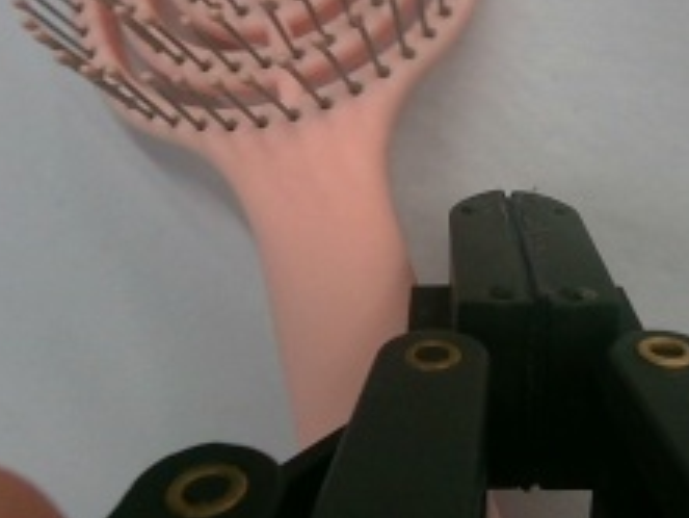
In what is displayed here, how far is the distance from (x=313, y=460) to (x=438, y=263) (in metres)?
0.044

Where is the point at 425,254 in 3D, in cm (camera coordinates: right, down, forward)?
(1.4, -0.1, 11.2)

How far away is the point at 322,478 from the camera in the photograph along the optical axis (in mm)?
69

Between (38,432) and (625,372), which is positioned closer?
(625,372)

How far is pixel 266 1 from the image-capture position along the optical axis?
0.323 ft

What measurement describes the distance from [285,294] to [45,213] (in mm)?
60

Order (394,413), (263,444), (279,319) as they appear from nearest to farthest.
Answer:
(394,413), (279,319), (263,444)

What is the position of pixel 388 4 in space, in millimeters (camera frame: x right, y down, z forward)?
(7, -36, 98)

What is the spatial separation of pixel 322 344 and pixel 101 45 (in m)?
0.055

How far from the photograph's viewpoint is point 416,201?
0.119 meters

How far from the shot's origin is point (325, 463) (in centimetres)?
6.9

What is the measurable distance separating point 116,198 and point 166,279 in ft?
0.059

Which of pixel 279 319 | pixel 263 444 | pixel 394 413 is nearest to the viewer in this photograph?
pixel 394 413

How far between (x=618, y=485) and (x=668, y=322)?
0.044m

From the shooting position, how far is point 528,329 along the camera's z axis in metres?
0.079

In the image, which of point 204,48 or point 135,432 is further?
point 135,432

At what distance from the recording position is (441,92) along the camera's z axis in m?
0.120

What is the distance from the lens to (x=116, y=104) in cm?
10.7

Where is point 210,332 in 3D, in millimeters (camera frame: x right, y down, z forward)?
(-23, 13, 125)

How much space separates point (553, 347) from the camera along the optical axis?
78 mm

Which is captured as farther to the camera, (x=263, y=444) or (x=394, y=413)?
(x=263, y=444)

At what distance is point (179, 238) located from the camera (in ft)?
0.419

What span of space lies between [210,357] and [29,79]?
0.062 meters
